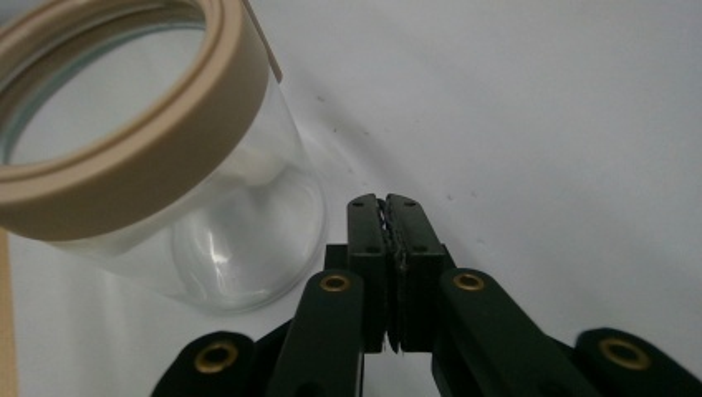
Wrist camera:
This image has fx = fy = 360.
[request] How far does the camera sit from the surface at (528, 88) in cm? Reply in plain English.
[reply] Looks like 17.5 centimeters.
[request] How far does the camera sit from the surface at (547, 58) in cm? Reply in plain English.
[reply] Looks like 18.2 centimeters.
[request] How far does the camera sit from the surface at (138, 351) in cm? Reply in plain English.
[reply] Looks like 14.2 centimeters.
